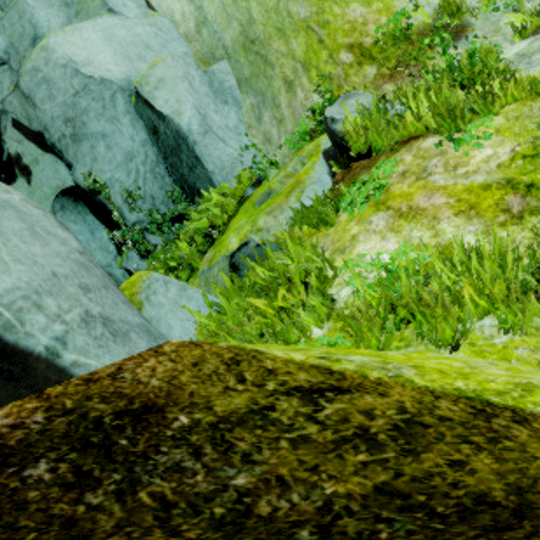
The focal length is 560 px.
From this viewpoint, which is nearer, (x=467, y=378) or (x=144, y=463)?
(x=144, y=463)

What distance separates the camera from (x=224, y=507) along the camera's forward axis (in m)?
1.22

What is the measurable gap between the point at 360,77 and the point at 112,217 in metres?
5.58

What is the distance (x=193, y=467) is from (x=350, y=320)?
6.56 ft

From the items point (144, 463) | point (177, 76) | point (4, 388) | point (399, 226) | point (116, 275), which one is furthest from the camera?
point (116, 275)

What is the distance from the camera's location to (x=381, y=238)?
4181 mm

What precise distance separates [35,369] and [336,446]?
7.41 feet

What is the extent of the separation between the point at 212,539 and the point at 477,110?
4545 mm

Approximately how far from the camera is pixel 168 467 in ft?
4.29

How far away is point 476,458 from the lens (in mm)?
1426

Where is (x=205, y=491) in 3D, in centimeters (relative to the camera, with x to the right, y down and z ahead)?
(-14, 47, 125)

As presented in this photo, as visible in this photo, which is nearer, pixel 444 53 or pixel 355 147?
pixel 355 147

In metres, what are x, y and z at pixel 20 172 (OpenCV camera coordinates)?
(-5.02, -1.99, 11.01)

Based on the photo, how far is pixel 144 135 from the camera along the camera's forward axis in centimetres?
1000

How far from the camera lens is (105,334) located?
360 cm

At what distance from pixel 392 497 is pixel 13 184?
37.7 ft

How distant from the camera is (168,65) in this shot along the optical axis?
9304mm

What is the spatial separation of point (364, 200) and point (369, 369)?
2.97 m

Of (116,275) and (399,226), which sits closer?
(399,226)

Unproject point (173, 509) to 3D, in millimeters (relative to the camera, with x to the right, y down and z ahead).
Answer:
(-201, 491, 1200)

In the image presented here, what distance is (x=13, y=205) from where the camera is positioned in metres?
3.91

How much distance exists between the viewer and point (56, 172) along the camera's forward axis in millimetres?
10635

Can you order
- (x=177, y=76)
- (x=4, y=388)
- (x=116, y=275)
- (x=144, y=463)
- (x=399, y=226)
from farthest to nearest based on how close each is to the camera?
1. (x=116, y=275)
2. (x=177, y=76)
3. (x=399, y=226)
4. (x=4, y=388)
5. (x=144, y=463)
